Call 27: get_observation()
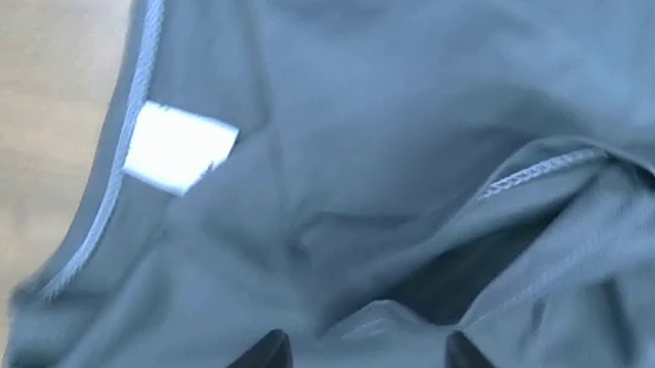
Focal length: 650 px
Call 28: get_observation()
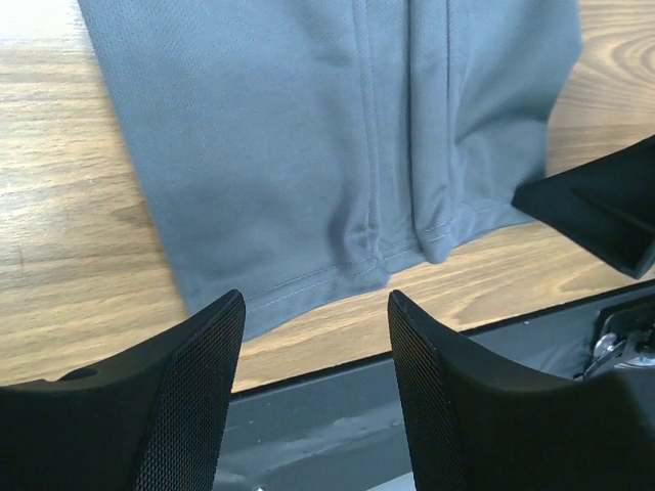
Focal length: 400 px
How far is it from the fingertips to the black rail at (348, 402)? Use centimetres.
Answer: Approx. 14.8 cm.
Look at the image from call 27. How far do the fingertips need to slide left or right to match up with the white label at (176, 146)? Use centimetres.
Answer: 6.5 cm left.
